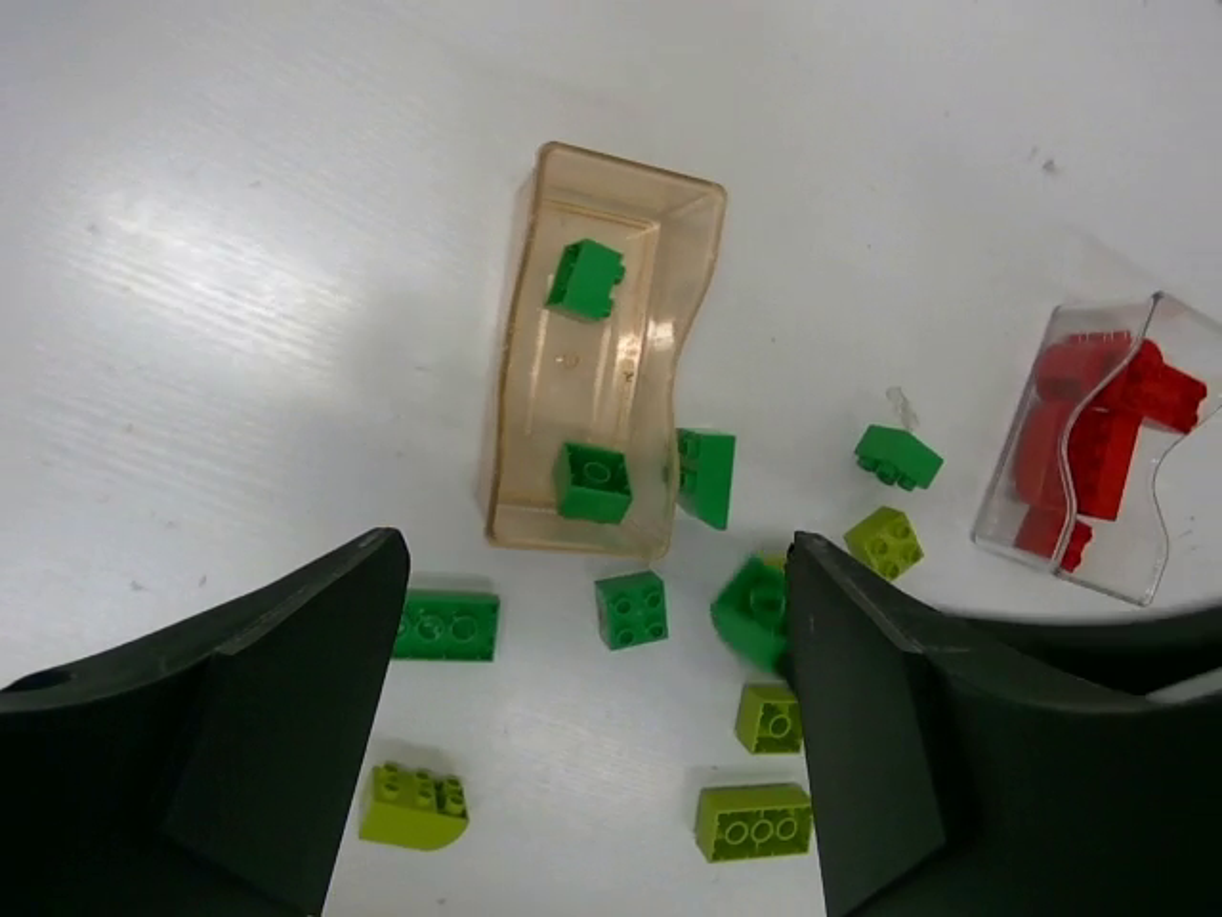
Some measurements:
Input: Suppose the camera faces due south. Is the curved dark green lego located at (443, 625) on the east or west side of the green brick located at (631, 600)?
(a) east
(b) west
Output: (a)
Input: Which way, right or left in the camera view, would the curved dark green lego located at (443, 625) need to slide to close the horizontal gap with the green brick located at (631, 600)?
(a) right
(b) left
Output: (a)
